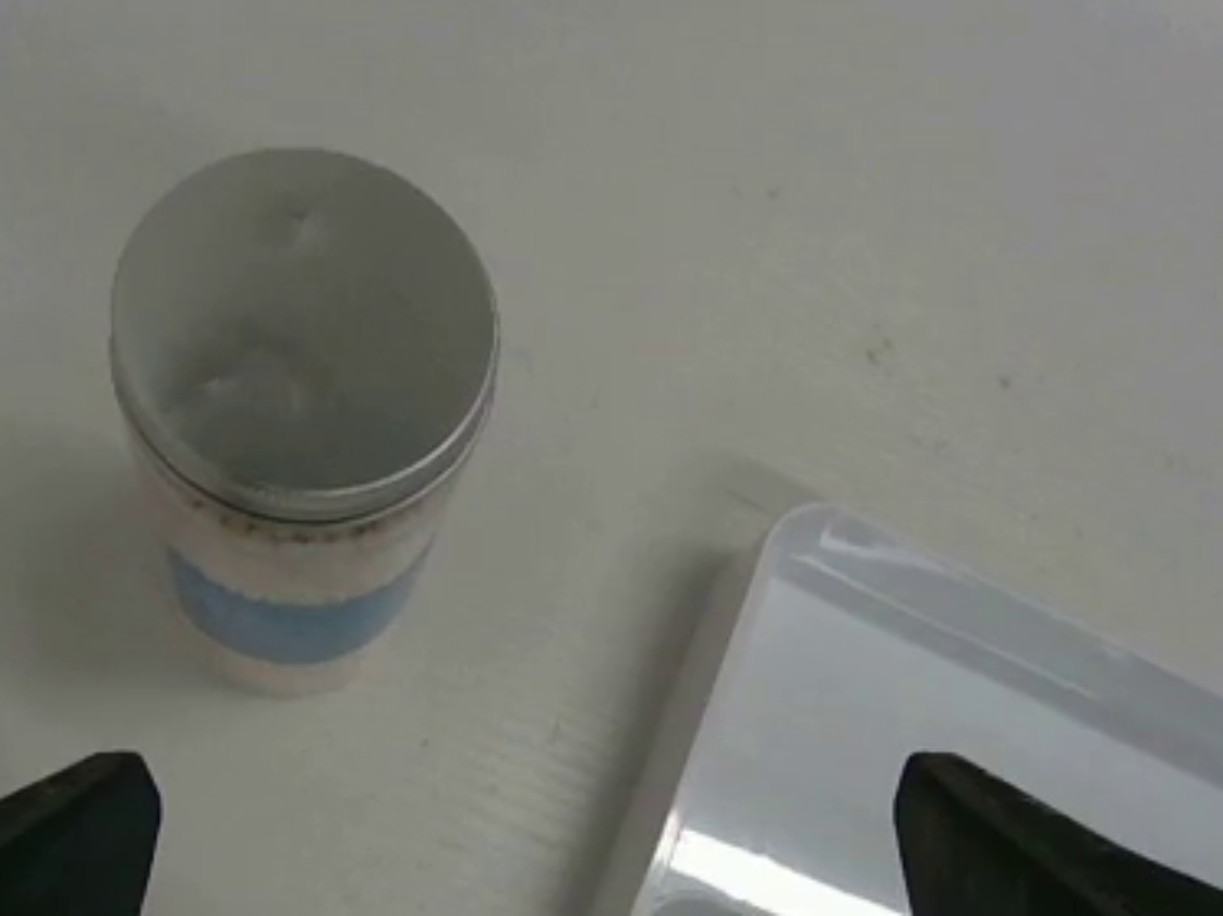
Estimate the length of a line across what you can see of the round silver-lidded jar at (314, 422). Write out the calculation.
Actual span ≈ 5.2 cm
Edge pixels: (129, 422), (482, 422)
Apparent span = 482 - 129 = 353 px
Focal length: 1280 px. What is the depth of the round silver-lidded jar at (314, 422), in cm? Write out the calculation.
Distance from the camera = focal length * actual span / apparent span = 1280 * 5.2 / 353 = 18.9 cm
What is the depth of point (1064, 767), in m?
0.365
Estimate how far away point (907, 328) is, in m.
0.389
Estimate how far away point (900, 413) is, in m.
0.382
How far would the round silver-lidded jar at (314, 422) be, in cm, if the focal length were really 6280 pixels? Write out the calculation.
Distance from the camera = focal length * actual span / apparent span = 6280 * 5.2 / 353 = 92.5 cm
